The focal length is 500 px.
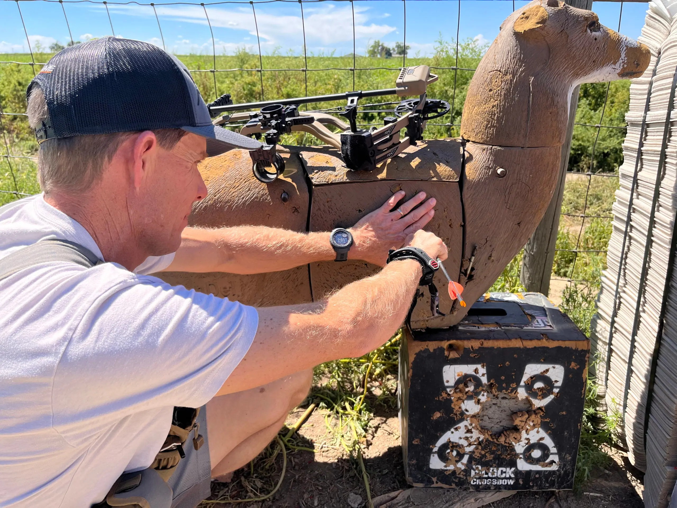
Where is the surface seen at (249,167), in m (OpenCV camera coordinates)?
(-0.37, -0.36, 2.06)

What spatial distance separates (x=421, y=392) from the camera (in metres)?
2.07

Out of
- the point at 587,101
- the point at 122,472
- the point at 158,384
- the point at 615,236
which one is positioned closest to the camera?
the point at 158,384

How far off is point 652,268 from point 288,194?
1584mm

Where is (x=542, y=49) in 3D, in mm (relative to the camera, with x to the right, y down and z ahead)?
(821, -823, 2012)

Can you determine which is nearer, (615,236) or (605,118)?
(615,236)

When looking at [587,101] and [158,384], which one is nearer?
[158,384]

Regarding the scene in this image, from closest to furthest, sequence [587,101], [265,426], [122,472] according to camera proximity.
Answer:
1. [122,472]
2. [265,426]
3. [587,101]

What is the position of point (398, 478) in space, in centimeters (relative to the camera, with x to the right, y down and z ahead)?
(27, 101, 224)

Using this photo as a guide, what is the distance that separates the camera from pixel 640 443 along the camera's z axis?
7.24 feet

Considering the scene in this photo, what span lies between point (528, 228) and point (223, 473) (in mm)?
1612

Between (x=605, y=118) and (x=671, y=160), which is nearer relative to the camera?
(x=671, y=160)

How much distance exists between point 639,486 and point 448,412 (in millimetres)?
956

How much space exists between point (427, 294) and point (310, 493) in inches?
39.9

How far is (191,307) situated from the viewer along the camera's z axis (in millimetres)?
1066

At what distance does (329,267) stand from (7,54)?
2041 centimetres

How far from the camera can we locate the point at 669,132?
2.07 meters

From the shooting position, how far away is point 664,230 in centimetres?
205

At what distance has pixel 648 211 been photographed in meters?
2.18

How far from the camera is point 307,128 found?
7.23 ft

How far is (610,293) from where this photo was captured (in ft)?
8.20

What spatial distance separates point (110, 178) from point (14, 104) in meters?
9.89

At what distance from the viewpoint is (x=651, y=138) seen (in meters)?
2.17
